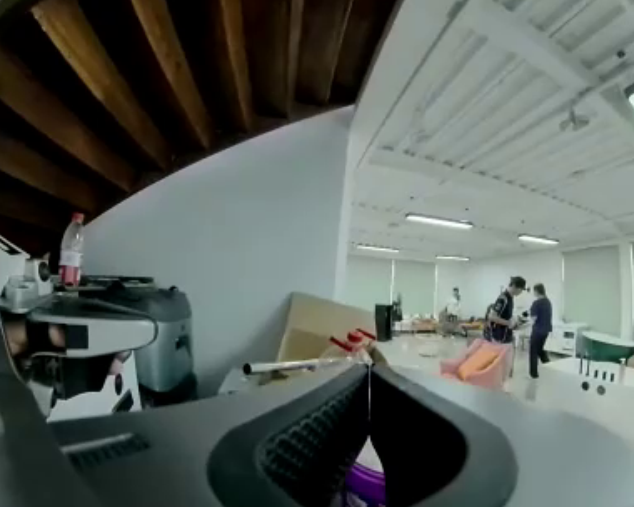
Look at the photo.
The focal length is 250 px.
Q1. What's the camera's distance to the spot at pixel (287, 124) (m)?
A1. Roughly 1.605 meters from the viewpoint.

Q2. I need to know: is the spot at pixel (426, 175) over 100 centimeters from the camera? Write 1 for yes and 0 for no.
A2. 1

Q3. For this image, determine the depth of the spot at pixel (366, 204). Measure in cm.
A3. 407.2 centimeters or so.

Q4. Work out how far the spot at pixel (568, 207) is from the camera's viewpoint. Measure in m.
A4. About 2.549 meters.

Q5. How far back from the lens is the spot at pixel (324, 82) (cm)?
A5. The camera is 136.4 centimeters from the spot at pixel (324, 82).

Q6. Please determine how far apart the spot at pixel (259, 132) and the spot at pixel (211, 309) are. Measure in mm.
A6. I get 1134 millimeters.

